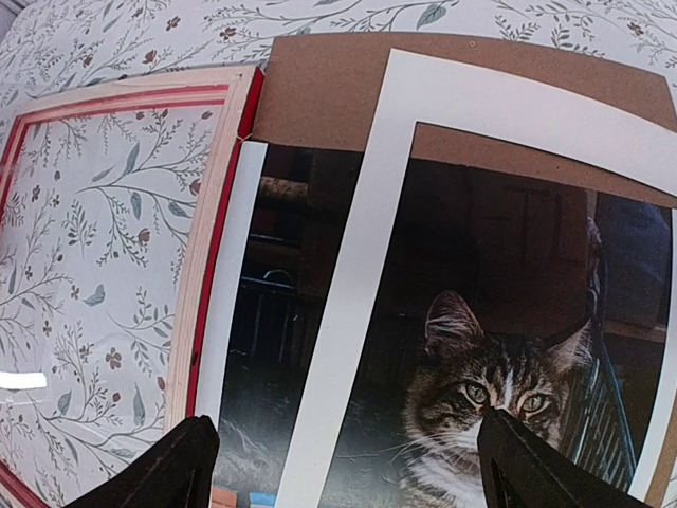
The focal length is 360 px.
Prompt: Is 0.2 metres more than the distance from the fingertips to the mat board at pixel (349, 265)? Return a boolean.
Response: True

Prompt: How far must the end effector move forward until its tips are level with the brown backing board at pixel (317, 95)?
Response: Around 6.8 inches.

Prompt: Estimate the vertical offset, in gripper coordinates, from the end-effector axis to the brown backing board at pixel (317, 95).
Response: Up: 3.4 inches.

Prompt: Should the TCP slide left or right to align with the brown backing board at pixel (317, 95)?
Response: Left.

